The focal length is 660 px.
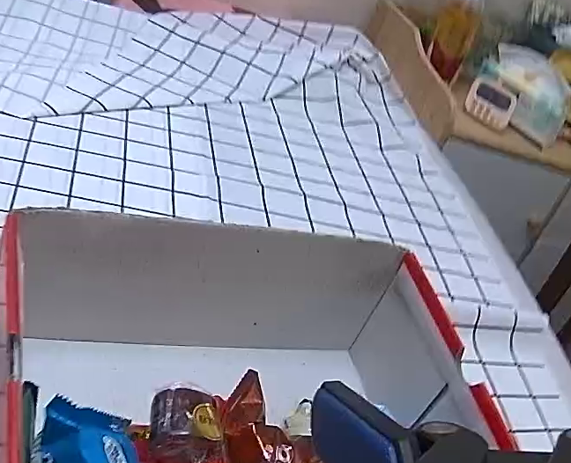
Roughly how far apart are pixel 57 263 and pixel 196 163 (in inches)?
11.65

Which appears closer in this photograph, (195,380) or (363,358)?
(195,380)

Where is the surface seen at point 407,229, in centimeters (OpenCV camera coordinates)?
(13.5, -0.2, 71.7)

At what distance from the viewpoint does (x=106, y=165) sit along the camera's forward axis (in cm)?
60.0

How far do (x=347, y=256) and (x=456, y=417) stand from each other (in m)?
0.133

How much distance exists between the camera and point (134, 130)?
66.9 cm

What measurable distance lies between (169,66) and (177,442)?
60.8cm

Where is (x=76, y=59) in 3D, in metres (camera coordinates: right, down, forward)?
(-0.245, -0.209, 0.744)

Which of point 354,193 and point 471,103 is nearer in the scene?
point 354,193

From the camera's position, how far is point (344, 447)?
0.130 metres

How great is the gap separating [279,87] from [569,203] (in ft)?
1.871

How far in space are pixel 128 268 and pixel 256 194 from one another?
271 mm

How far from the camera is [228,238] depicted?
16.36 inches

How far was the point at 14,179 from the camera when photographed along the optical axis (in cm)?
53.7

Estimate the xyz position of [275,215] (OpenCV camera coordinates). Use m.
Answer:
(-0.010, -0.016, 0.642)

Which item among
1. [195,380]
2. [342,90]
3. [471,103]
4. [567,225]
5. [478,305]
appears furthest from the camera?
[567,225]

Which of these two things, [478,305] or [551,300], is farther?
[551,300]

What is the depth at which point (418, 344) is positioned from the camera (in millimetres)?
446

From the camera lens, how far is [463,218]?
0.785m

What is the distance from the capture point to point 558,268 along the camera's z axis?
1.098 meters

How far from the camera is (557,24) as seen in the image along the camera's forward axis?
1.194 meters

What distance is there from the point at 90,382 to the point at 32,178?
0.736 feet

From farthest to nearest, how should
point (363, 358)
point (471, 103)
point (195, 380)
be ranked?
point (471, 103), point (363, 358), point (195, 380)
